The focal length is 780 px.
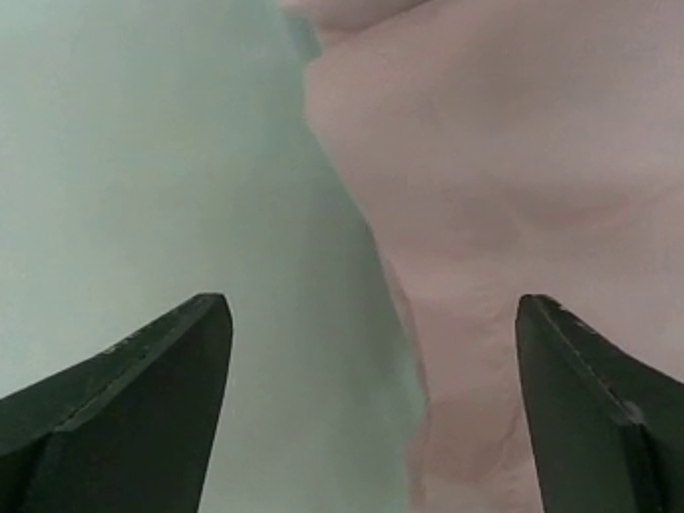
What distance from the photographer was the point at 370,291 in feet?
0.999

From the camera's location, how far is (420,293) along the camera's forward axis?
0.229m

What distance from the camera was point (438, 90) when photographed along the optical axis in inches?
7.98

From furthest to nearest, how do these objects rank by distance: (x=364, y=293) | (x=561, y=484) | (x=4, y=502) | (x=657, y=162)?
(x=364, y=293), (x=657, y=162), (x=561, y=484), (x=4, y=502)

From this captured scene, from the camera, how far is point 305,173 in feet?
0.942

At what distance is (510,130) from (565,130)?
0.048ft

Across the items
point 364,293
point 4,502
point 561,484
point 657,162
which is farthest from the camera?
point 364,293

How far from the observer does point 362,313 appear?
12.02 inches

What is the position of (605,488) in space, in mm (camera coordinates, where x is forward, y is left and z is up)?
(87, -30, -26)

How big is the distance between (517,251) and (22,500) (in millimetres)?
161

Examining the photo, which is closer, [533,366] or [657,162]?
[533,366]

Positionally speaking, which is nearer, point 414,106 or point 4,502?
point 4,502

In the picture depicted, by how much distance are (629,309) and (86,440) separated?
5.94 inches

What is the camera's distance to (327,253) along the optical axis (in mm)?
294

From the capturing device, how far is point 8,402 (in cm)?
9.6

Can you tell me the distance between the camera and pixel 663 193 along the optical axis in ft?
0.600

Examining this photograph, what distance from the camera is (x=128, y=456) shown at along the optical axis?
0.100 m

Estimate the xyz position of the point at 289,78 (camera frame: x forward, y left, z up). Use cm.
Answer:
(27.8, 1.9, 6.4)

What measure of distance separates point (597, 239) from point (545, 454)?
9.2 centimetres

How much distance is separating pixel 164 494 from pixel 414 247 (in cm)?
12.6

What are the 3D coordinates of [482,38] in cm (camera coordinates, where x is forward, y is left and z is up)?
(19.2, -3.5, 5.5)

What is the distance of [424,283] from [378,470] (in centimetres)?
12.0

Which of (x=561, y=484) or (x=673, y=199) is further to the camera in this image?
(x=673, y=199)
